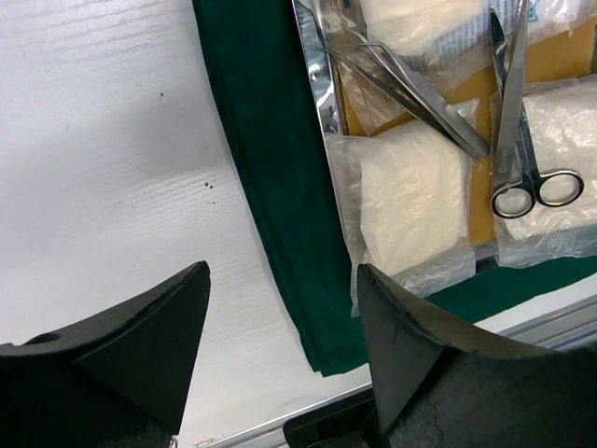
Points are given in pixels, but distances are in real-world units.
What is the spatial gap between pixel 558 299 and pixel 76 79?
407 mm

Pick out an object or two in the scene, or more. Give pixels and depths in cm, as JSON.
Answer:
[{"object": "tan liner", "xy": [560, 70], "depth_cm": 21.1}, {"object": "steel tray", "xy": [322, 104], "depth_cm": 17.7}]

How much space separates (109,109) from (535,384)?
0.190 metres

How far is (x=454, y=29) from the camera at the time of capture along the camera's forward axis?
17.4cm

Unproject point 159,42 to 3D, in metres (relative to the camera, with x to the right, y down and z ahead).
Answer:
(-0.062, -0.084, 0.164)

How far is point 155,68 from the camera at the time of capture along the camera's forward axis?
0.552 feet

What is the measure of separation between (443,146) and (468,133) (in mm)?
21

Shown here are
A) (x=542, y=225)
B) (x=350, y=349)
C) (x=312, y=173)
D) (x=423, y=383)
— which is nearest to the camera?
(x=423, y=383)

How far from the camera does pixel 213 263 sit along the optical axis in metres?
0.229

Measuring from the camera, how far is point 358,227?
0.212 metres

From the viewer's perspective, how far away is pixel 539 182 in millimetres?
227

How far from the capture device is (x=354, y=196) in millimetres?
200

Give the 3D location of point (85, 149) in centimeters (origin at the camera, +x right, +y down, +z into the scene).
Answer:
(-10.4, -3.9, 17.9)

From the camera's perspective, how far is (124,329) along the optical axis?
81mm

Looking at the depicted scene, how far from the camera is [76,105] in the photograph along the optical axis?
0.168 metres

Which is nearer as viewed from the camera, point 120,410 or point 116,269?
point 120,410

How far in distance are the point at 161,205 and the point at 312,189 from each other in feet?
0.279

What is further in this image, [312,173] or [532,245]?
[532,245]
